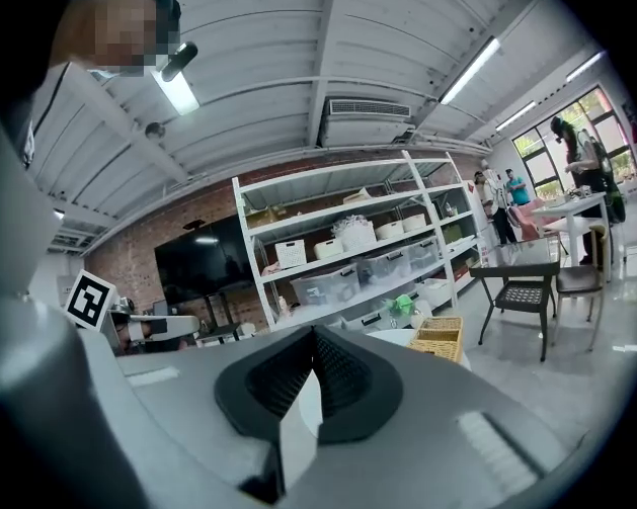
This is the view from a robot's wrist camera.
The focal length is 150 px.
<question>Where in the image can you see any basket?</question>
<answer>436,336</answer>
